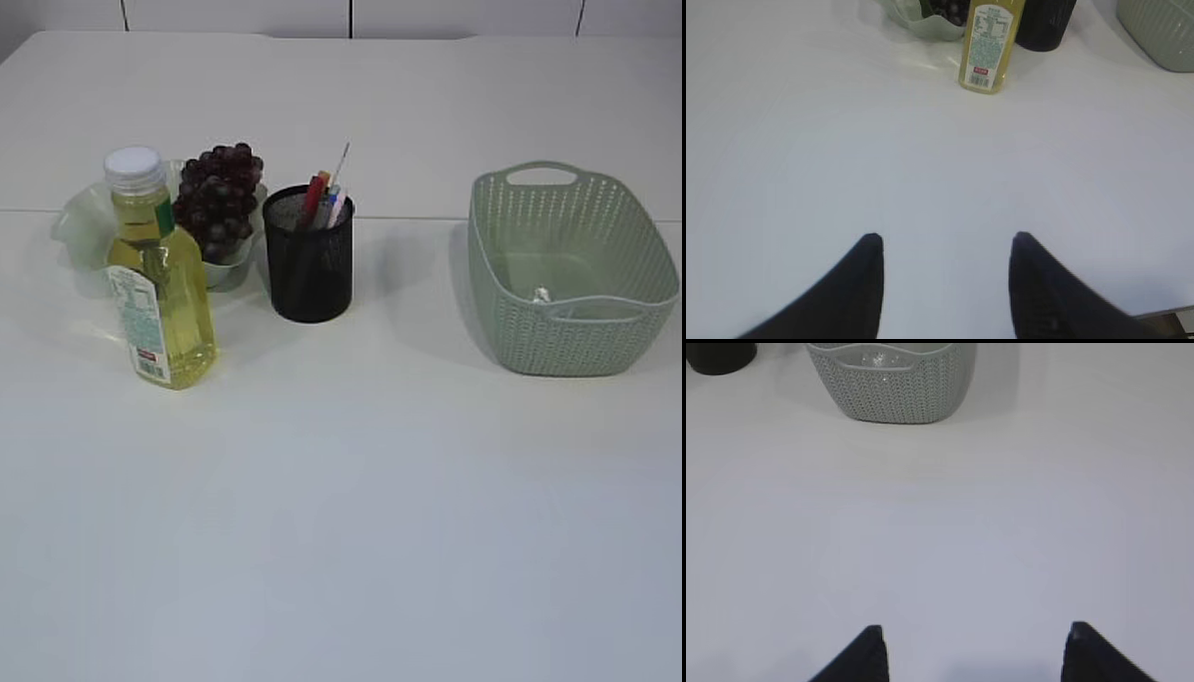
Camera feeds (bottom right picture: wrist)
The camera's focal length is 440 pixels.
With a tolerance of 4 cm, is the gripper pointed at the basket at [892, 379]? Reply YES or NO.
NO
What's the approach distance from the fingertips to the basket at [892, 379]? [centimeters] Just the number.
34.3
